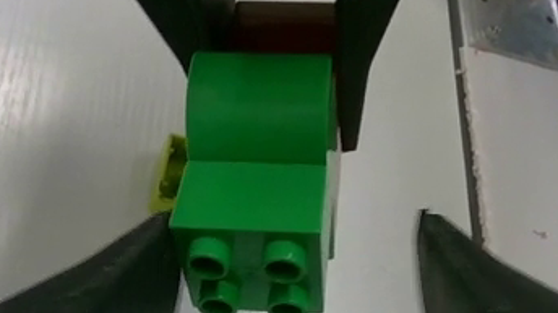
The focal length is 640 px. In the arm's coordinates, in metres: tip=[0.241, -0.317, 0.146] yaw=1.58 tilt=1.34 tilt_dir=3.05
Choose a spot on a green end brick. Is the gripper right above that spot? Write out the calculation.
Green end brick: at (255, 224)
Going straight down, the gripper lands at: (296, 230)
Error right in the picture ≈ -0.014 m
Error up in the picture ≈ -0.005 m
Picture right, in the arm's axes = (cos(yaw), sin(yaw)) = (cos(1.58), sin(1.58)) = (-0.009, 1.000)
Picture up, in the arm's axes = (-sin(yaw), cos(yaw)) = (-1.000, -0.009)
Move = error right · picture right + error up · picture up = -0.014 · (-0.009, 1.000) + (-0.005) · (-1.000, -0.009) = (0.005, -0.014) m
Target = tip + move = (0.241, -0.317) + (0.005, -0.014) = (0.246, -0.331) m
Distance to move = √(0.005² + (-0.014)²) = 0.015 m
Lined up (within 0.02 m)? 0.015 < 0.02, so yes
